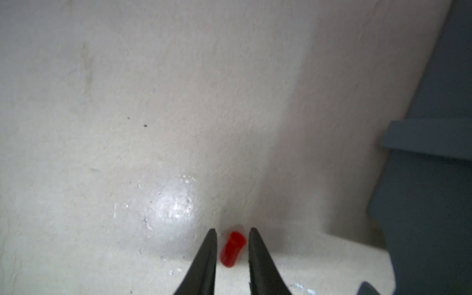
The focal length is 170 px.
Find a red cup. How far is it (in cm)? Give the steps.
Position in the image: (230, 254)
Opposite edges: (224, 265), (240, 233)
Span in pixels = sqrt((240 - 224)^2 + (265 - 233)^2) = 36 px
True span: about 2.2 cm
Depth = focal length * true span / span in pixels = 170 * 2.2 / 36 = 10.4 cm
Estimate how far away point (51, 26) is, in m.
0.09
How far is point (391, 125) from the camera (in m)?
0.08
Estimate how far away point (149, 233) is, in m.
0.11
